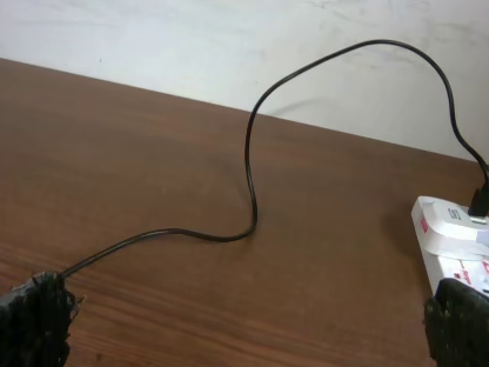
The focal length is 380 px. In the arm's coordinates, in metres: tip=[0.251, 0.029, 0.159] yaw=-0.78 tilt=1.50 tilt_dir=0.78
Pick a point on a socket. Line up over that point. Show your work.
Socket: at (463, 255)
Where the gripper would land: below the image
Offset right in the image ≈ 0.213 m
Offset up in the image ≈ 0.190 m
Image right, in the arm's axes = (cos(yaw), sin(yaw)) = (cos(-0.78), sin(-0.78)) = (0.711, -0.703)
Image up, in the arm's axes = (-sin(yaw), cos(yaw)) = (0.703, 0.711)
Move = offset right * image right + offset up * image up = 0.213 * (0.711, -0.703) + 0.190 * (0.703, 0.711) = (0.285, -0.015) m
New position = tip + move = (0.251, 0.029) + (0.285, -0.015) = (0.536, 0.014) m
Distance to move = sqrt(0.285^2 + (-0.015)^2) = 0.285 m
Lined up before moving (within 0.02 m)? 0.285 >= 0.02, so no
